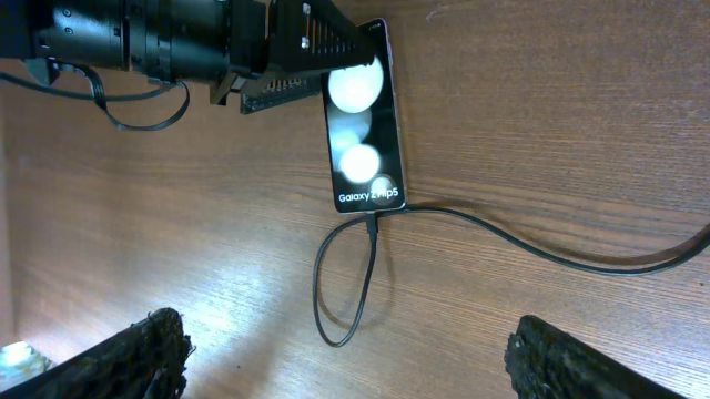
- Is the black phone at pixel (363,129) beyond where the jaws end up after a 20 inches advance along their pointing direction?
= No.
